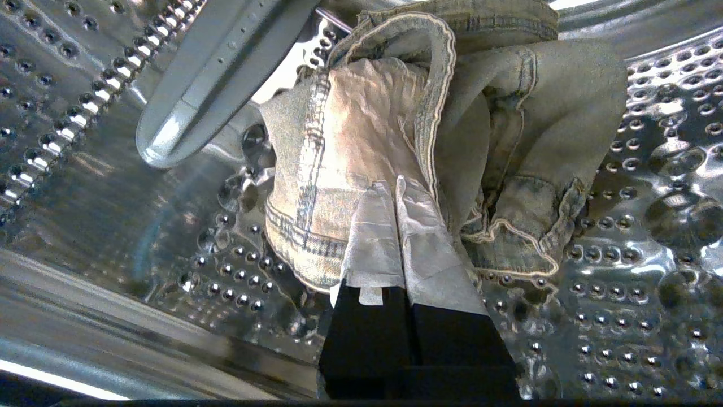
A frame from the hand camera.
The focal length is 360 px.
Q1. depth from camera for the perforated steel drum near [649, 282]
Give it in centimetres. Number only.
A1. 22.1

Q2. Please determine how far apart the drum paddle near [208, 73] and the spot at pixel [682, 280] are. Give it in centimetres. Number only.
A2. 33.4

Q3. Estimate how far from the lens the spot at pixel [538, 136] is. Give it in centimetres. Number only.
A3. 26.5

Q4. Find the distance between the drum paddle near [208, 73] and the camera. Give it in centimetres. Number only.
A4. 26.0

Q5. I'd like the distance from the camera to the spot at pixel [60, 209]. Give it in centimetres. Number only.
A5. 22.2

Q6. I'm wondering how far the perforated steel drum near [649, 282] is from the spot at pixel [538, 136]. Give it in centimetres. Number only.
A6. 11.8

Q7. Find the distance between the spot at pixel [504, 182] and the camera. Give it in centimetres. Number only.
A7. 26.0

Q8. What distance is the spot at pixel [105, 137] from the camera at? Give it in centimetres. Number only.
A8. 24.1

